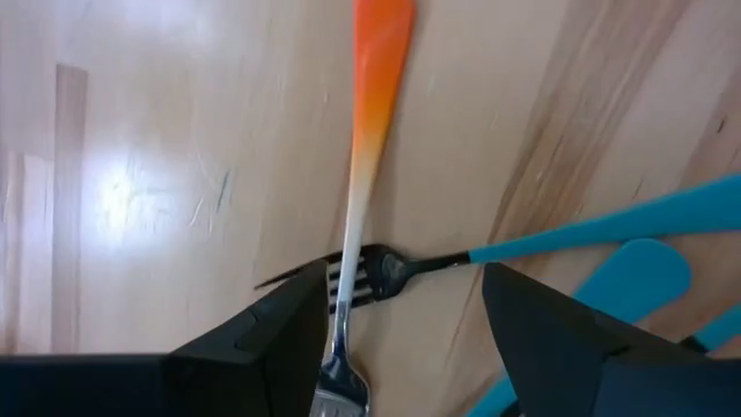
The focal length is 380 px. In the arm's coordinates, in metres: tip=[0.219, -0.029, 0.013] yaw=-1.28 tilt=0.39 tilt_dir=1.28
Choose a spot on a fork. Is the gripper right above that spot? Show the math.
Fork: pixel (698, 210)
Spot straight below the gripper: (425, 258)
Offset right in the picture ≈ 0.076 m
Offset up in the picture ≈ 0.021 m
Picture right, in the arm's axes = (cos(yaw), sin(yaw)) = (cos(-1.28), sin(-1.28)) = (0.287, -0.958)
Picture up, in the arm's axes = (-sin(yaw), cos(yaw)) = (0.958, 0.287)
Move = offset right × picture right + offset up × picture up = 0.076 × (0.287, -0.958) + 0.021 × (0.958, 0.287) = (0.042, -0.067) m
Goal = tip + move = (0.219, -0.029) + (0.042, -0.067) = (0.261, -0.096) m
Length of the move = √(0.042² + (-0.067)²) = 0.079 m
Lined up (within 0.02 m)? 0.079 ≥ 0.02, so no
